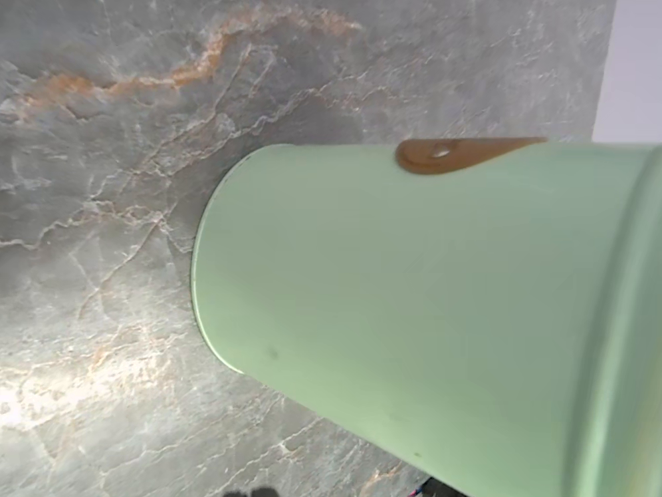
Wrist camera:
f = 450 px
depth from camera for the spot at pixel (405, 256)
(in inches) about 5.1 inches
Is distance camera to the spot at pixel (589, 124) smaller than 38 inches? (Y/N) Y
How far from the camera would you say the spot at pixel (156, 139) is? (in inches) about 6.2 inches
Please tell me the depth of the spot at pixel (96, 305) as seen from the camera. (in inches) about 5.8 inches
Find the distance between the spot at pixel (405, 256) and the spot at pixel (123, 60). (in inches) about 4.3 inches
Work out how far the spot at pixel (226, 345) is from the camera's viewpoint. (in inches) about 7.1 inches
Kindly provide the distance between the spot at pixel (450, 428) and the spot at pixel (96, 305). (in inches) about 4.6 inches
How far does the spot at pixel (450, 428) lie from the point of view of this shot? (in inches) about 4.9 inches
